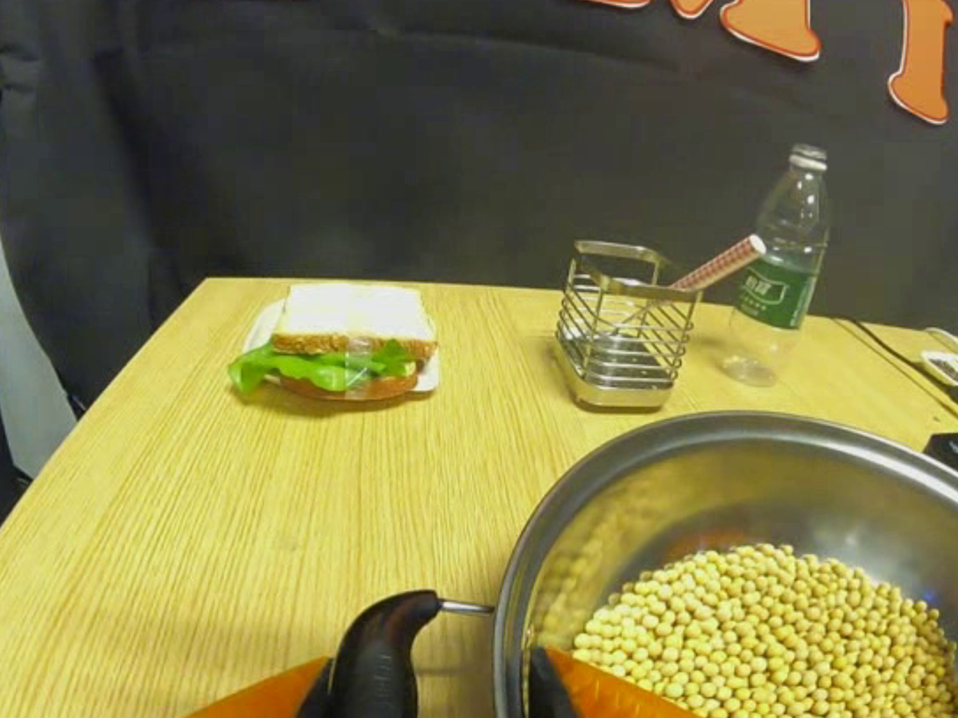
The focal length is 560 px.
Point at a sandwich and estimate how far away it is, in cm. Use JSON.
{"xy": [351, 344], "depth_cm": 34.7}
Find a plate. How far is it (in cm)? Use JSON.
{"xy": [421, 388], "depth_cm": 37.4}
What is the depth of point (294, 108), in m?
0.551
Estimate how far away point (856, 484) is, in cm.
22.1
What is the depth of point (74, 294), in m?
0.589
